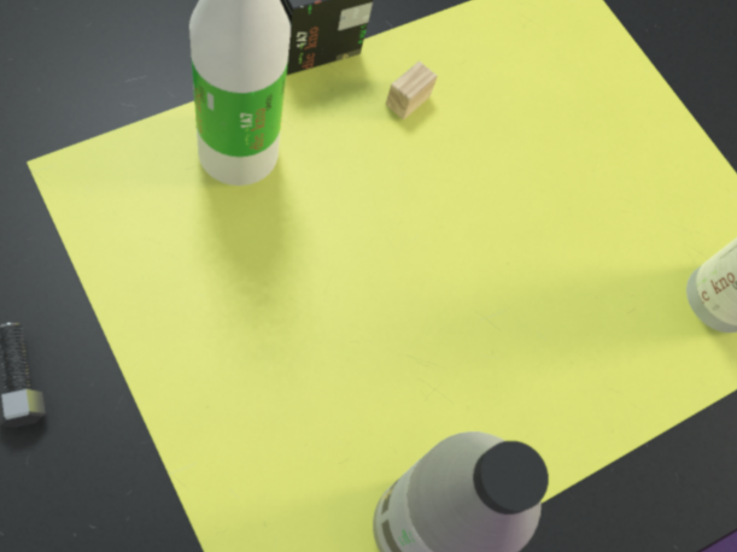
Operator: What's the depth to the surface at (x=199, y=101) (cm)?
Robot: The camera's distance to the surface at (x=199, y=101) comes out to 53.4 cm.
Operator: Would the bottle at (x=239, y=54) be more than 30 cm from the camera in this shot? Return a boolean.
Robot: true
Operator: Could you estimate how far the block at (x=410, y=89) is from the camera (cm)?
Robot: The photo places the block at (x=410, y=89) at a depth of 63.2 cm.
Operator: So how far away from us is the surface at (x=247, y=256) in this picture (cm)?
Robot: Looking through the camera, the surface at (x=247, y=256) is about 58.8 cm away.
Operator: What margin of depth does the surface at (x=85, y=164) have over the surface at (x=12, y=400) (cm)?
Robot: The surface at (x=85, y=164) is farther from the camera than the surface at (x=12, y=400) by 9.7 cm.
